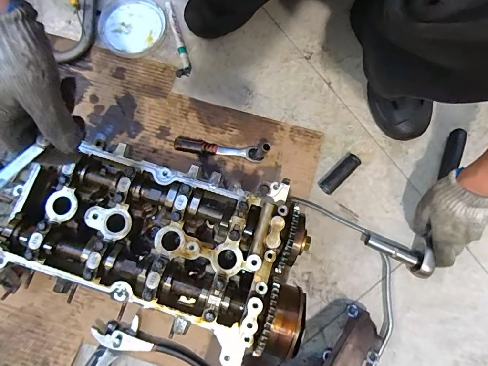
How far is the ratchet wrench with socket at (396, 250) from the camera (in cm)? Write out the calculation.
Edge pixels: (467, 132), (370, 247)
True span parallel to the image plane ≈ 24.4 cm
Span in pixels = √((467 − 370)² + (247 − 132)²) = 150 px
Focal length ≈ 330 px
Distance = focal length × true span ÷ span in pixels = 330 × 24.4 ÷ 150 = 53.7 cm
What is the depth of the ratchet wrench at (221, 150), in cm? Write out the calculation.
Edge pixels: (173, 147), (268, 151)
True span parallel to the image plane ≈ 16.2 cm
Span in pixels = √((268 − 173)² + (151 − 147)²) = 95 px
Distance = focal length × true span ÷ span in pixels = 330 × 16.2 ÷ 95 = 56.3 cm
